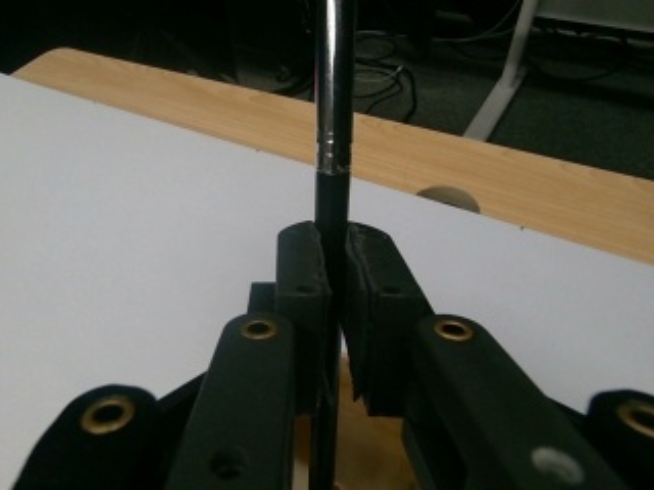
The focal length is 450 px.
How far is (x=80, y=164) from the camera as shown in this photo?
360 millimetres

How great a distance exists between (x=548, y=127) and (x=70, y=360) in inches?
58.70

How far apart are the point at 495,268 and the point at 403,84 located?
145.8 cm

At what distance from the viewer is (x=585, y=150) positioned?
1346 millimetres

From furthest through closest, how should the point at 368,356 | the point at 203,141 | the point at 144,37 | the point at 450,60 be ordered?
1. the point at 450,60
2. the point at 144,37
3. the point at 203,141
4. the point at 368,356

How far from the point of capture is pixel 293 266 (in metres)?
0.09

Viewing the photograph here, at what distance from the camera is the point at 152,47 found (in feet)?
4.56

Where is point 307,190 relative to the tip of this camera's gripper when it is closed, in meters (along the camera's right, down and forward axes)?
(-0.014, -0.046, 0.211)

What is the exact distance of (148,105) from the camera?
0.45 metres

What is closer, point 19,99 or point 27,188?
point 27,188

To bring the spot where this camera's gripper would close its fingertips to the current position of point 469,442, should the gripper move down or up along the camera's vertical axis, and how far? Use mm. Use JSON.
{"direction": "down", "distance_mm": 18}

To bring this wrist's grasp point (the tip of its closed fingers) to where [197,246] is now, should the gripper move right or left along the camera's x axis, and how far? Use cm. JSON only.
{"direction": "left", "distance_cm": 8.8}

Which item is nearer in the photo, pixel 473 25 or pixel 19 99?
pixel 19 99

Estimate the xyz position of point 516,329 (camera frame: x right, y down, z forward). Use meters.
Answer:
(0.100, 0.045, 0.246)

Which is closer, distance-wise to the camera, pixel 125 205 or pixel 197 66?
pixel 125 205

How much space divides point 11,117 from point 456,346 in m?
0.50

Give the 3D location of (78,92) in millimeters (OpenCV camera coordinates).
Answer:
(-276, -169, 470)

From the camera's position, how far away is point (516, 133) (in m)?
1.40

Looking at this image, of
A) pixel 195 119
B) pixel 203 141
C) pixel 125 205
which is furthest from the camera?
pixel 195 119

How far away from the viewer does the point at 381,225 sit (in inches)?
11.72

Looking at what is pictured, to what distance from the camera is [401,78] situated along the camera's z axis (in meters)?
1.62

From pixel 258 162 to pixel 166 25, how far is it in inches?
48.58

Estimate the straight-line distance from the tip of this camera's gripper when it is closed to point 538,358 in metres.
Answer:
0.17

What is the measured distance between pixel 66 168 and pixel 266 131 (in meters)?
0.17

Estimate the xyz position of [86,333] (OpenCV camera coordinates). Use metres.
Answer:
(-0.145, 0.054, 0.257)

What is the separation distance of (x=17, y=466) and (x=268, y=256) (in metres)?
0.17

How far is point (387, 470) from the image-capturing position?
0.627 ft
